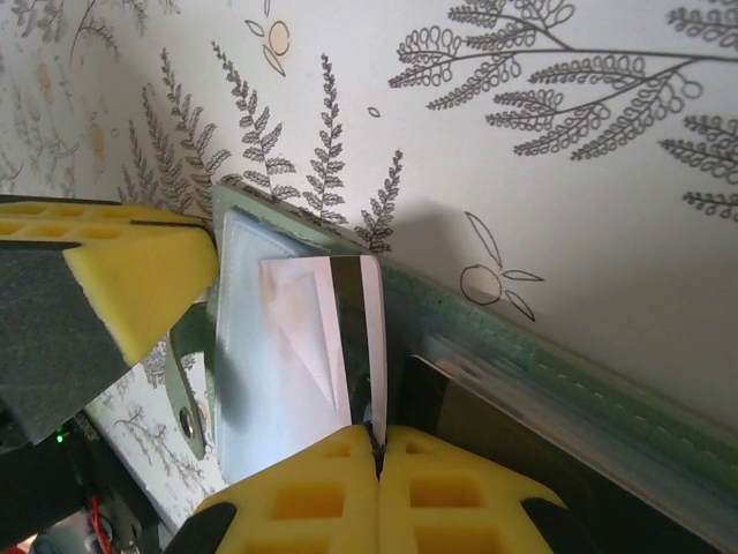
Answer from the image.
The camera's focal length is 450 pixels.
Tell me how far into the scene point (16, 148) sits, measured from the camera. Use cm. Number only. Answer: 27.1
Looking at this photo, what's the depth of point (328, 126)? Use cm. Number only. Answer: 10.1
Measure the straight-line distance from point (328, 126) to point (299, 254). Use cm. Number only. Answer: 3.1
